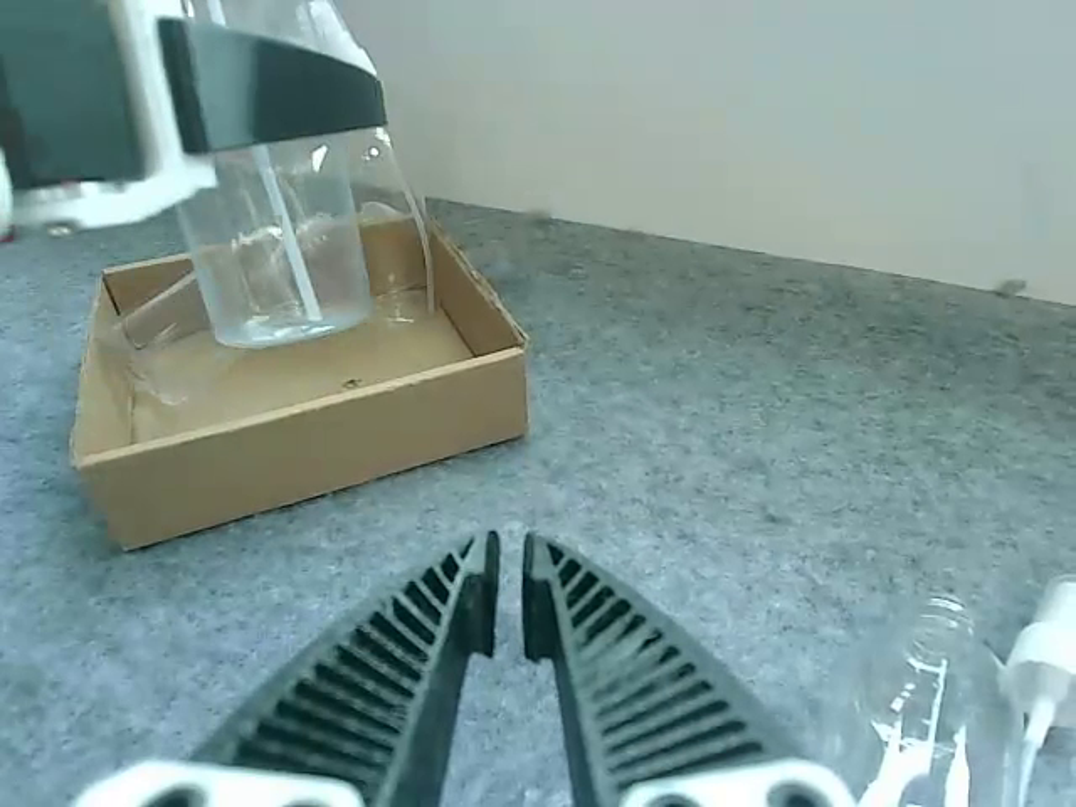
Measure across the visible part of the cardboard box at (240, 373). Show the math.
Real span ~ 15.6 cm
Edges: (74, 422), (498, 300)
Apparent span = sqrt((498 - 74)**2 + (422 - 300)**2) = 441 px
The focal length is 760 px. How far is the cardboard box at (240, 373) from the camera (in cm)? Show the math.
Depth = focal length * real span / apparent span = 760 * 15.6 / 441 = 26.9 cm
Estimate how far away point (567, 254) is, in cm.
43.8
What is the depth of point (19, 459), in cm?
30.3
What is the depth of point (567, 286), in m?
0.408
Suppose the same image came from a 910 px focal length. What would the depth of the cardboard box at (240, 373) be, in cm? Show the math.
Depth = focal length * real span / apparent span = 910 * 15.6 / 441 = 32.2 cm
